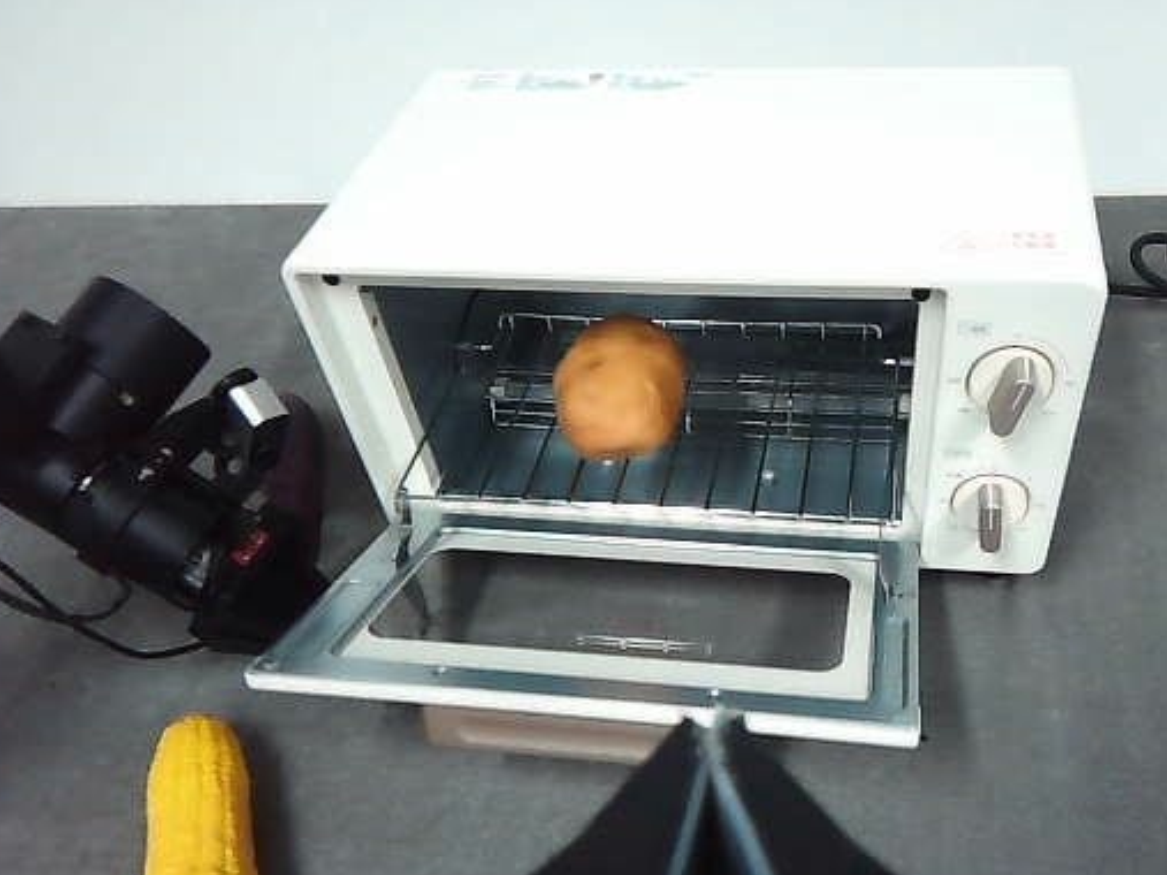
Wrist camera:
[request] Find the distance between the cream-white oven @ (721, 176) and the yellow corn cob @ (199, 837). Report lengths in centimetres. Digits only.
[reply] 38.1
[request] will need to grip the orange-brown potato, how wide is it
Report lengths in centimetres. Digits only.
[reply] 6.7
